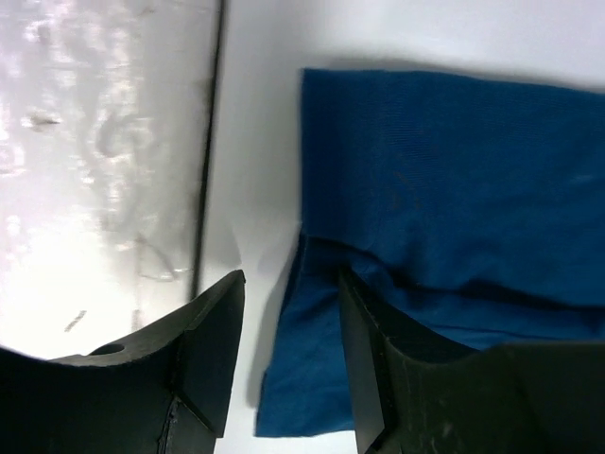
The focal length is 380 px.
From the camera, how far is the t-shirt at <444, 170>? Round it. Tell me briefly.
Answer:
13 centimeters, roughly.
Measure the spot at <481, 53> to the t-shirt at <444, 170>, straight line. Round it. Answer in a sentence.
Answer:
They're about 4 centimeters apart.
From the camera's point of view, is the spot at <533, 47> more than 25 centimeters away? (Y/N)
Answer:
N
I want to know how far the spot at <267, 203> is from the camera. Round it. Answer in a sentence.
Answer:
The depth is 14 centimeters.
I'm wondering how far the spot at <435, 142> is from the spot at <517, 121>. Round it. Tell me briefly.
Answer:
~3 centimeters
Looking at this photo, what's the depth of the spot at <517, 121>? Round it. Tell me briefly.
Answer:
Somewhere near 13 centimeters.
